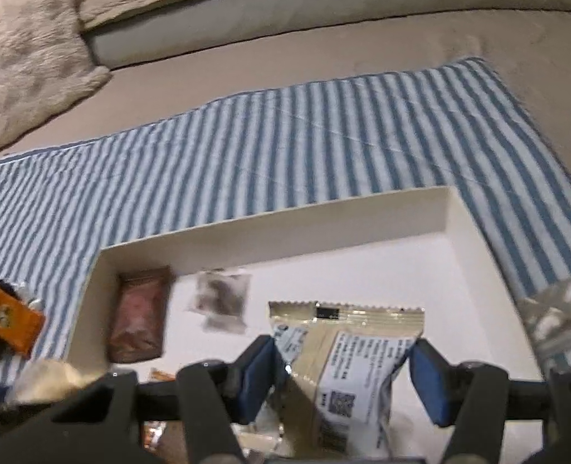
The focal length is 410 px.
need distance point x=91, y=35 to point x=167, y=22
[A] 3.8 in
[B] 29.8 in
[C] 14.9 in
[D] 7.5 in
D
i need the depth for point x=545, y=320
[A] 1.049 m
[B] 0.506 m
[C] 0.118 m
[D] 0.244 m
D
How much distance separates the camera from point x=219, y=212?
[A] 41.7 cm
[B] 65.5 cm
A
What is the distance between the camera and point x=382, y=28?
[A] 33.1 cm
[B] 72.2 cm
B
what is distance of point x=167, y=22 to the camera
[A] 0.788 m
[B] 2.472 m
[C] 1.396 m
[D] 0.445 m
A
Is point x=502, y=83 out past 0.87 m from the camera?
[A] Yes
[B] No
B
